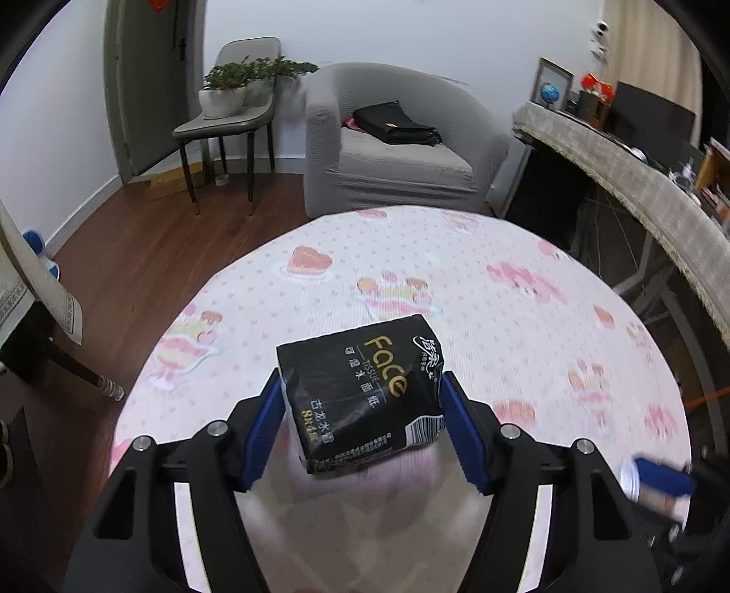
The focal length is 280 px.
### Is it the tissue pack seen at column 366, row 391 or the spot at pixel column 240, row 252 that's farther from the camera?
The spot at pixel column 240, row 252 is the farther one.

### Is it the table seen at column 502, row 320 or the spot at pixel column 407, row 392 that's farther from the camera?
The table seen at column 502, row 320 is the farther one.

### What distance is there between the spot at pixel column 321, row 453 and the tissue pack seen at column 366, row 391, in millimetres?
My estimate is 29 mm.

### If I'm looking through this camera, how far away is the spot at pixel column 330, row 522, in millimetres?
Looks like 93 mm.

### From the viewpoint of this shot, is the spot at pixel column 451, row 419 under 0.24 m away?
yes

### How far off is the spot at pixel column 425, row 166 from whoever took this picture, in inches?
I'd estimate 32.4 in.

